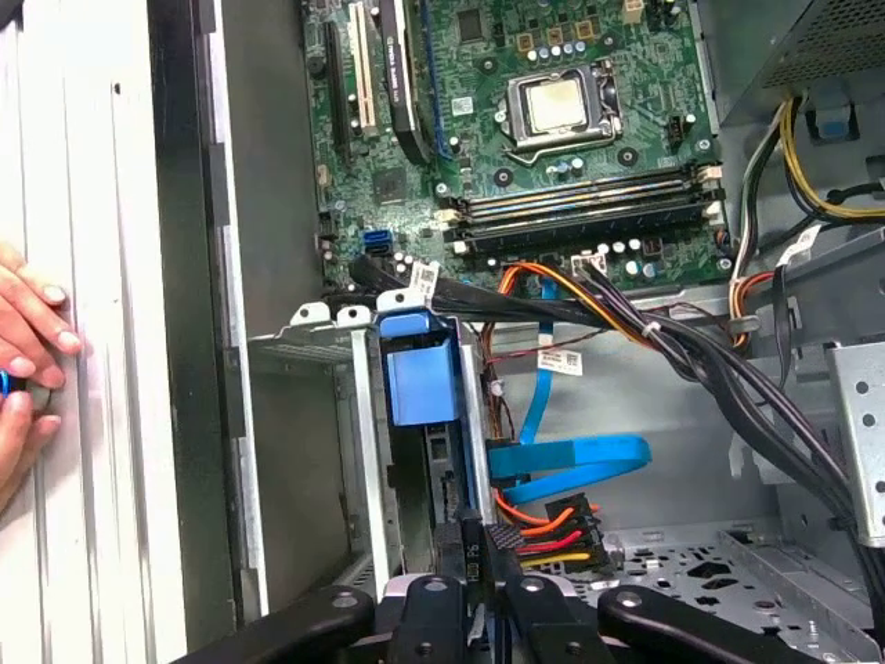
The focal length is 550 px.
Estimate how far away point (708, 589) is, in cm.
25.0
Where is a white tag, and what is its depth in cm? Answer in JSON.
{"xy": [567, 363], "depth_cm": 28.7}
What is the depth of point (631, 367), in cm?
33.7
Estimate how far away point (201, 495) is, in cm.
18.5
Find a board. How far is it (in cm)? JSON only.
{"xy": [379, 192], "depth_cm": 35.1}
